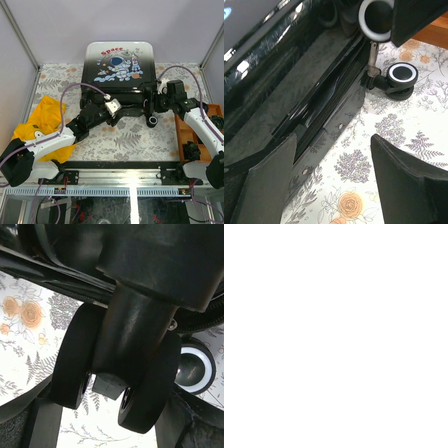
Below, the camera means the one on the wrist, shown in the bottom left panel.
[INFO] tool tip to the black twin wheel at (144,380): 58 millimetres
